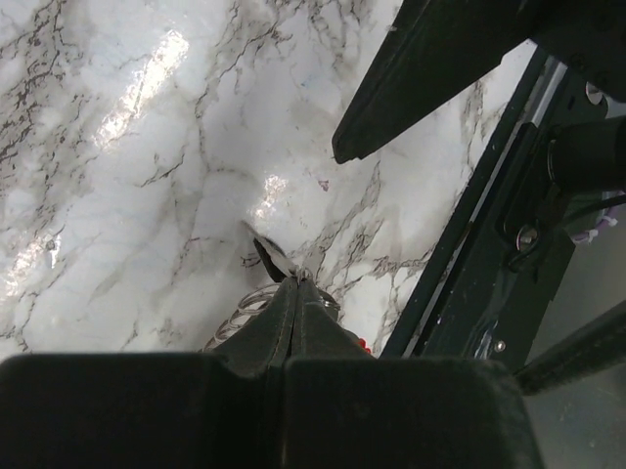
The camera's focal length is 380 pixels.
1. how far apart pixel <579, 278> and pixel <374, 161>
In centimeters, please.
28.6 centimeters
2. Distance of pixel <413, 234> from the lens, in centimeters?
29.0 centimeters
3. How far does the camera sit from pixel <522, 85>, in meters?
0.345 meters
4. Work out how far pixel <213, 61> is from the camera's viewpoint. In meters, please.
0.215 meters
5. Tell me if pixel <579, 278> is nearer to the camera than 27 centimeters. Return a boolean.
False
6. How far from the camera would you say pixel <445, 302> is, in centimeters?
31.4 centimeters
